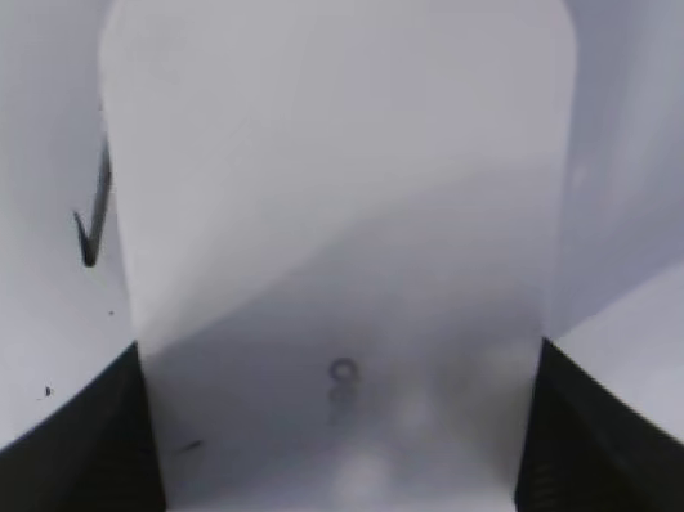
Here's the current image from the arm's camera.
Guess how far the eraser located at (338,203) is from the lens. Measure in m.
Approx. 0.087 metres

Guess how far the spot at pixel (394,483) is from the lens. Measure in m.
Approx. 0.106 metres

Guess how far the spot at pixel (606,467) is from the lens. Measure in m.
Approx. 0.079 metres

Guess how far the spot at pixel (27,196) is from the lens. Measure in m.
Approx. 0.129 metres

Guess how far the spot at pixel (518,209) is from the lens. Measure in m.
Approx. 0.088 metres

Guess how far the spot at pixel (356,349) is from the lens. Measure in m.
Approx. 0.096 metres

